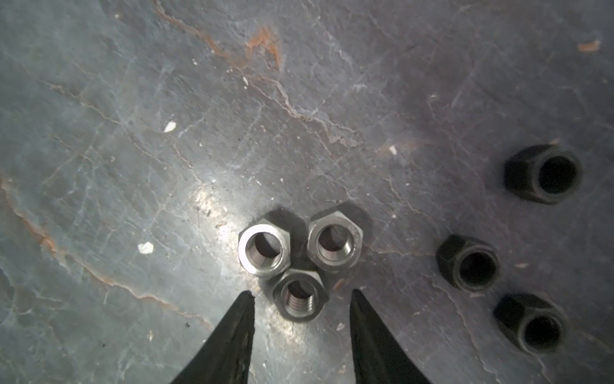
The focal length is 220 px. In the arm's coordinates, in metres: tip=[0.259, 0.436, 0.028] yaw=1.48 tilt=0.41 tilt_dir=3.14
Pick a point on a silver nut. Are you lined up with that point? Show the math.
Silver nut: pixel (335, 236)
Spot straight below the gripper: (304, 294)
Error right in the image: about 0.016 m
Error up in the image: about 0.027 m
Image right, in the arm's axes = (cos(yaw), sin(yaw)) = (cos(1.48), sin(1.48)) = (0.091, 0.996)
Image up, in the arm's axes = (-sin(yaw), cos(yaw)) = (-0.996, 0.091)
Move = error right * image right + error up * image up = 0.016 * (0.091, 0.996) + 0.027 * (-0.996, 0.091) = (-0.025, 0.018) m
Goal = tip + move = (0.259, 0.436) + (-0.025, 0.018) = (0.234, 0.454) m
Distance to move = sqrt((-0.025)^2 + 0.018^2) = 0.031 m
Lined up (within 0.02 m)? 0.031 >= 0.02, so no
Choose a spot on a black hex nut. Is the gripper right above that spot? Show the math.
Black hex nut: pixel (468, 259)
Spot straight below the gripper: (304, 294)
Error right in the image: about 0.076 m
Error up in the image: about 0.020 m
Image right, in the arm's axes = (cos(yaw), sin(yaw)) = (cos(1.48), sin(1.48)) = (0.091, 0.996)
Image up, in the arm's axes = (-sin(yaw), cos(yaw)) = (-0.996, 0.091)
Move = error right * image right + error up * image up = 0.076 * (0.091, 0.996) + 0.020 * (-0.996, 0.091) = (-0.013, 0.078) m
Goal = tip + move = (0.259, 0.436) + (-0.013, 0.078) = (0.246, 0.514) m
Distance to move = sqrt((-0.013)^2 + 0.078^2) = 0.079 m
Lined up (within 0.02 m)? 0.079 >= 0.02, so no
